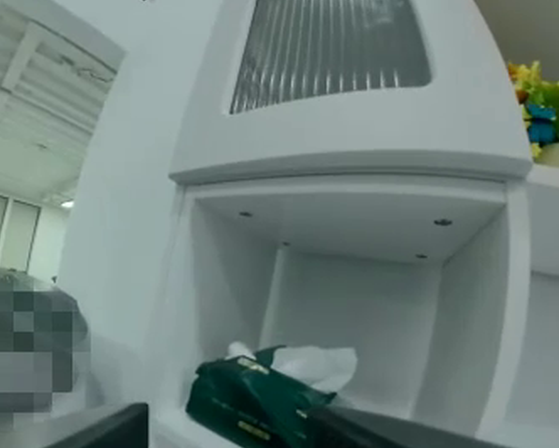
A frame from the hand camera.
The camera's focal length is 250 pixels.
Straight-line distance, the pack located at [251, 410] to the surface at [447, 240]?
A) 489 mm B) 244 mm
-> B) 244 mm
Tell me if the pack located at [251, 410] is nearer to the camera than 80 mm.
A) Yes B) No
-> B) No
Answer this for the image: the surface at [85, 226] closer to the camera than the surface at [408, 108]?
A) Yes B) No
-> B) No
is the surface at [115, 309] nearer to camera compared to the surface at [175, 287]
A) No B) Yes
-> A) No
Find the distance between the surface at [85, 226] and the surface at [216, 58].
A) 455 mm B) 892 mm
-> B) 892 mm
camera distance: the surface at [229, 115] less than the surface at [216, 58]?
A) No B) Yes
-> B) Yes
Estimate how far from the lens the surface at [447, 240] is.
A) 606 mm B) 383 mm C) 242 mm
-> C) 242 mm
